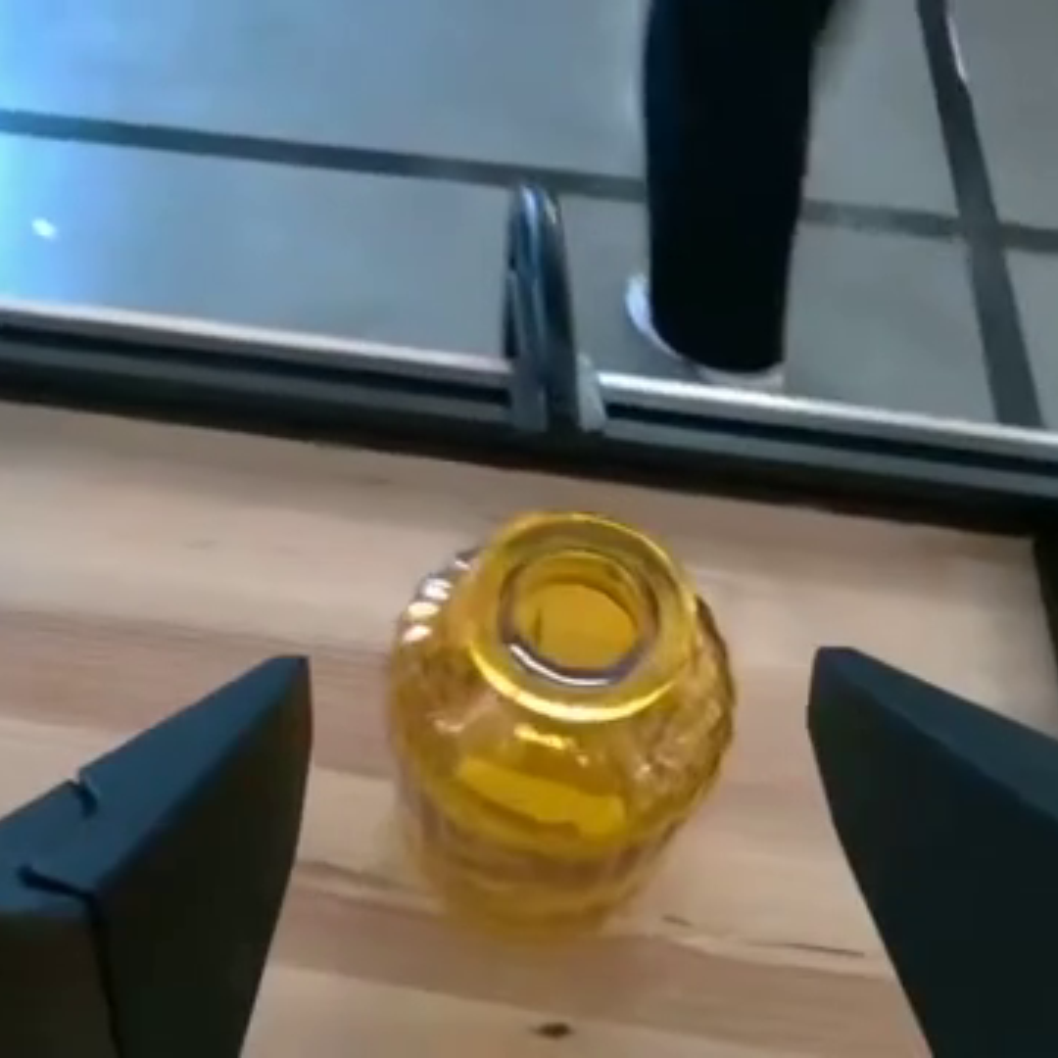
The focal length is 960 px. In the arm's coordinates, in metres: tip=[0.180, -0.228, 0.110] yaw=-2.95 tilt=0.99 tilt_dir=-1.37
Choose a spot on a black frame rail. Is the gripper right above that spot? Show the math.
Black frame rail: pixel (780, 468)
Going straight down, the gripper lands at: (545, 868)
Error right in the picture ~ 0.074 m
Error up in the picture ~ 0.125 m
Picture right, in the arm's axes = (cos(yaw), sin(yaw)) = (cos(-2.95), sin(-2.95)) = (-0.982, -0.190)
Picture up, in the arm's axes = (-sin(yaw), cos(yaw)) = (0.190, -0.982)
Move = error right * picture right + error up * picture up = 0.074 * (-0.982, -0.190) + 0.125 * (0.190, -0.982) = (-0.049, -0.137) m
Goal = tip + move = (0.180, -0.228) + (-0.049, -0.137) = (0.131, -0.365) m
Distance to move = sqrt((-0.049)**2 + (-0.137)**2) = 0.145 m
Lined up (within 0.02 m)? 0.145 >= 0.02, so no
